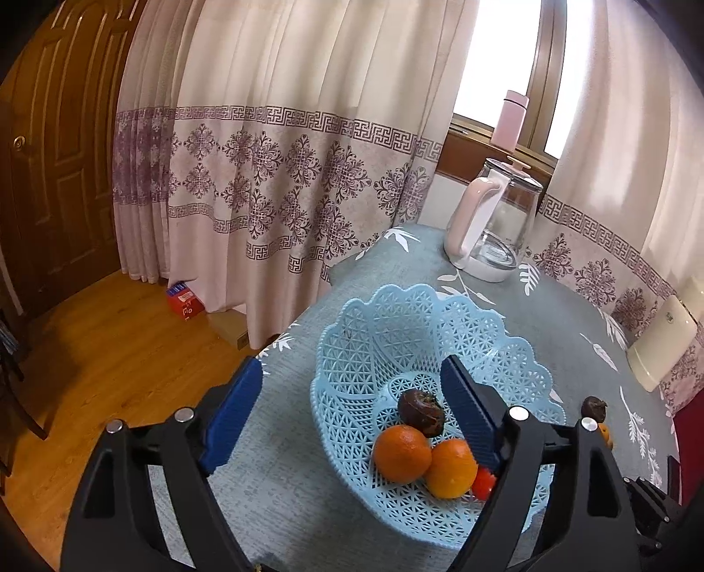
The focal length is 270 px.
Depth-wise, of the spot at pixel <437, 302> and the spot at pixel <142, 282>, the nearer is the spot at pixel <437, 302>.
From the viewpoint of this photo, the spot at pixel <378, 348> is 8.7 in away.
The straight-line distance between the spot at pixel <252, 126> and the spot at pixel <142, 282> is 42.4 in.
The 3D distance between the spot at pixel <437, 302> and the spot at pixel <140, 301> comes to 56.3 in.
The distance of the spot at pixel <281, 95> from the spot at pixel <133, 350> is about 44.1 in.
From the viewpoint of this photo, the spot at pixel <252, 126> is 28.3 in away.
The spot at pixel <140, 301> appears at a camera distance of 42.7 in.
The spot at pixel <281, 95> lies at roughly 21.0 in from the camera.
